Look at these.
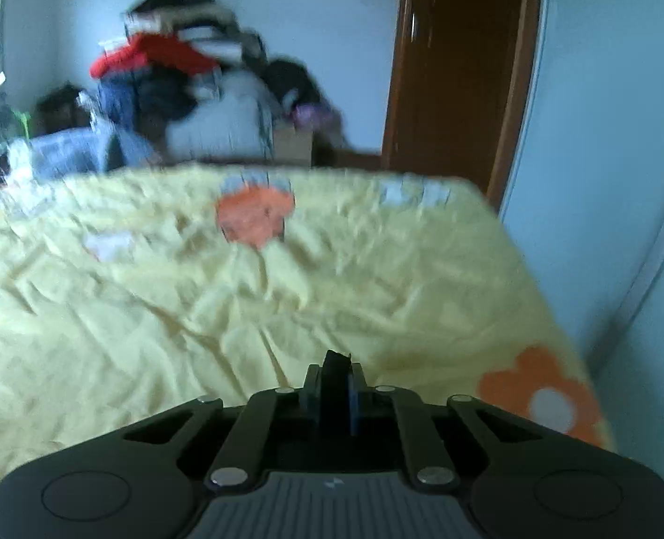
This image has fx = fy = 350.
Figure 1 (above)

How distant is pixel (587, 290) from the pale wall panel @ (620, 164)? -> Around 28.0 centimeters, point to point.
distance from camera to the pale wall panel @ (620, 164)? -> 51.0 centimeters or so.
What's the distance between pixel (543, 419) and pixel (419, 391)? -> I get 8.0 centimeters.
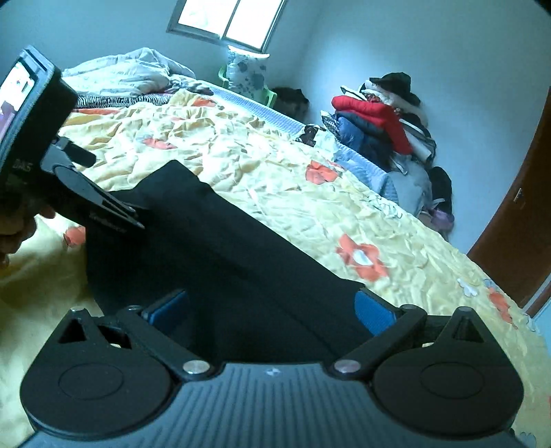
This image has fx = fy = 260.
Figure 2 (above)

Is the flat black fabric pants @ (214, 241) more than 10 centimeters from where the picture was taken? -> Yes.
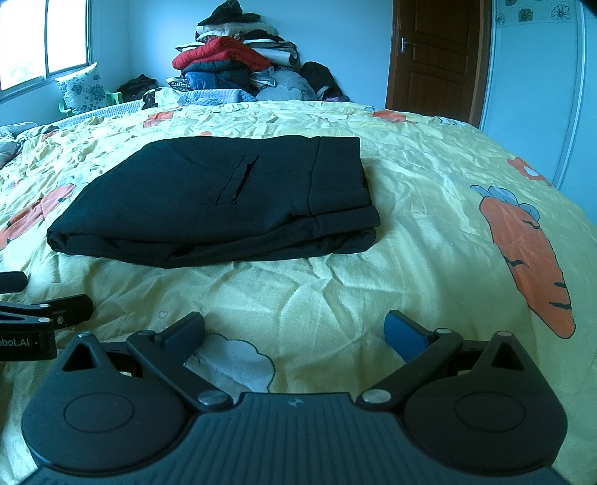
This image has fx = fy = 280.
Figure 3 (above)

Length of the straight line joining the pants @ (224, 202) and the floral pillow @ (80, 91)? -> Approximately 246.8 centimeters.
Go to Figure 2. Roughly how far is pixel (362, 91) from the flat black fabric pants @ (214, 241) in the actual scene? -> About 229.7 centimeters apart.
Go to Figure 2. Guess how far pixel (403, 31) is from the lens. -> Pixel (403, 31) sits about 176.6 centimeters away.
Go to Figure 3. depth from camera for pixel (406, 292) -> I'd say 16.3 centimeters.
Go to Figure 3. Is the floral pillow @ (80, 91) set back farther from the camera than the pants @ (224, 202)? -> Yes.
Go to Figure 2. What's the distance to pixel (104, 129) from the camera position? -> Pixel (104, 129) sits about 41.3 centimeters away.
